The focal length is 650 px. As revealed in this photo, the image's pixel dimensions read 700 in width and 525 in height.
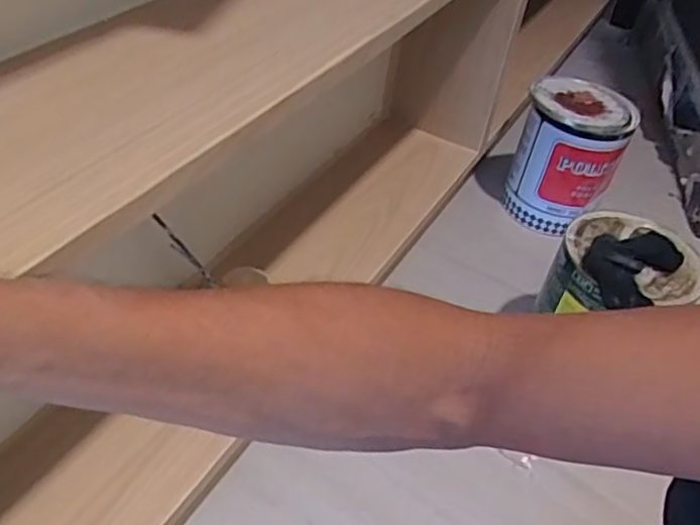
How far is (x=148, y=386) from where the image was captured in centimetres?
26.2

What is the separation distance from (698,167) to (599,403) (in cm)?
114.6

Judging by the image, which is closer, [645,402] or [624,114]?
[645,402]

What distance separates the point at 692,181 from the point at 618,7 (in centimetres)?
99.0

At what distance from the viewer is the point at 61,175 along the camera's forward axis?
0.350 m

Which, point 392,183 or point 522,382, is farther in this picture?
point 392,183

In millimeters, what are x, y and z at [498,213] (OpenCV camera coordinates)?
(266, -88, 1162)

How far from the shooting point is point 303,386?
0.287 m

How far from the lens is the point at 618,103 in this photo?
3.477ft

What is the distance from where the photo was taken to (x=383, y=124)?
3.553 ft

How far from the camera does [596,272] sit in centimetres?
71.4

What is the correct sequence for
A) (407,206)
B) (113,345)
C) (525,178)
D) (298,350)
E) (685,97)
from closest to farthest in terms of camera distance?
(113,345), (298,350), (407,206), (525,178), (685,97)

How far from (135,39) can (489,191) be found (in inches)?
33.78

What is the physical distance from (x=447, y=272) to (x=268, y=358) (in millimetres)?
768

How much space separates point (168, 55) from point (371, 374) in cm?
27.1

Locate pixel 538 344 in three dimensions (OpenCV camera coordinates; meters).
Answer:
(0.088, 0.038, 0.303)

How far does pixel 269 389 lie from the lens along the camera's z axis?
28.3cm

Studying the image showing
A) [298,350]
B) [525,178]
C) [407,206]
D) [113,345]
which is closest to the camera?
[113,345]

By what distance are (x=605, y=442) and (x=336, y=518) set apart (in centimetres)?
47.2

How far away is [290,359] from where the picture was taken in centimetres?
28.1

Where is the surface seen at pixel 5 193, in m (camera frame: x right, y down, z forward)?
(-0.178, -0.036, 0.335)

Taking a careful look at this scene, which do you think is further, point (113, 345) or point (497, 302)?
point (497, 302)

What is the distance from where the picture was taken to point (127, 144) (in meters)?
0.370
